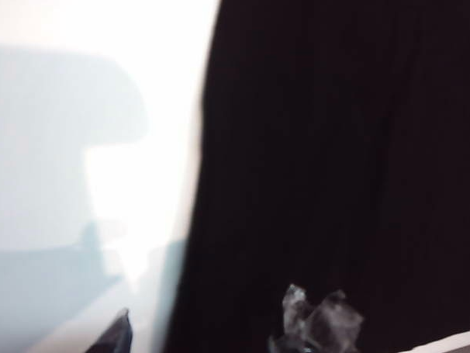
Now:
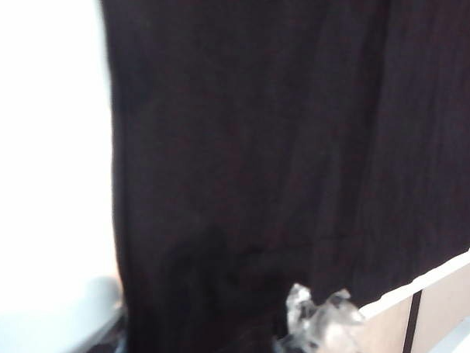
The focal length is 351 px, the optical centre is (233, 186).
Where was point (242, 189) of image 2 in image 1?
[261, 243]
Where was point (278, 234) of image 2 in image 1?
[284, 283]
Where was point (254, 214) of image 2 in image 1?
[268, 264]
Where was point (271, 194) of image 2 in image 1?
[281, 250]
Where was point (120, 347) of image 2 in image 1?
on the gripper
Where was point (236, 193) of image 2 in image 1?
[257, 246]
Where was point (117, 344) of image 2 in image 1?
on the gripper
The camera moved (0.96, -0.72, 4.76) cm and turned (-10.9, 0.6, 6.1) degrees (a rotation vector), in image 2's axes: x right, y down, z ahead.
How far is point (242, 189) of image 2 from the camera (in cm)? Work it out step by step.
In image 1: (261, 243)
Lens distortion: small
Corrected for the turn = (261, 243) rotated by (10.9, -0.6, -6.1) degrees = (259, 173)
Disparity in x = 259 − 242 = 17 px
Pixels from centre = 259 − 233 = 26 px
Depth = (focal length × move right − pixels from centre × move ahead) / disparity = (351 × 0.96 − 26 × 4.76) / 17 = (336.96 − 123.76) / 17 = 213.2 / 17 = 12.5 cm
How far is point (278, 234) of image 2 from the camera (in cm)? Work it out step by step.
In image 1: (284, 283)
Lens distortion: small
Corrected for the turn = (284, 283) rotated by (10.9, -0.6, -6.1) degrees = (285, 208)
Disparity in y = 208 − 234 = -26 px
Pixels from centre = 208 − 186 = 22 px
Depth = (focal length × move down − pixels from centre × move ahead) / disparity = (351 × (-0.72) − 22 × 4.76) / (-26) = (-252.72 − 104.72) / (-26) = -357.44 / (-26) = 13.7 cm
